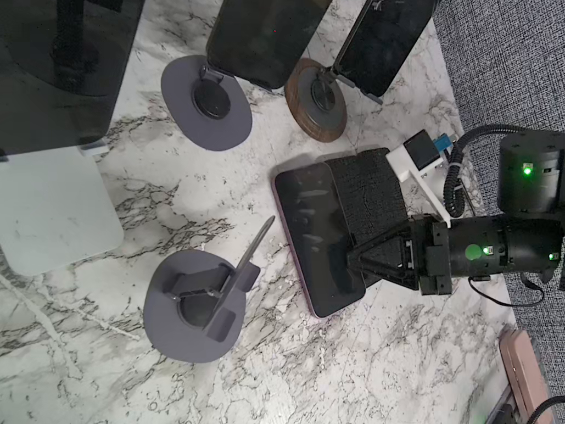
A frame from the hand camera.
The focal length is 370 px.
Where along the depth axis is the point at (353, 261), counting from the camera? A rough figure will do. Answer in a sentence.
That's 39 centimetres.
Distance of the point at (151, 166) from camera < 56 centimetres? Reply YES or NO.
YES.
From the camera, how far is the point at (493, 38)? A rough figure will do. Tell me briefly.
Around 69 centimetres.
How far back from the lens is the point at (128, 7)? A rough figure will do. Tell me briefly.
Roughly 18 centimetres from the viewpoint.
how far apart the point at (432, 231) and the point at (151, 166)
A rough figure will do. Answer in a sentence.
My estimate is 24 centimetres.
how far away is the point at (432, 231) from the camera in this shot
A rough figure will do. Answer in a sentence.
That's 32 centimetres.
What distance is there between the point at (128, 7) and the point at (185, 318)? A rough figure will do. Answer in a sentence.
It comes to 20 centimetres.
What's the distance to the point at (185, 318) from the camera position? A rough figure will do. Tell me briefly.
29 centimetres.
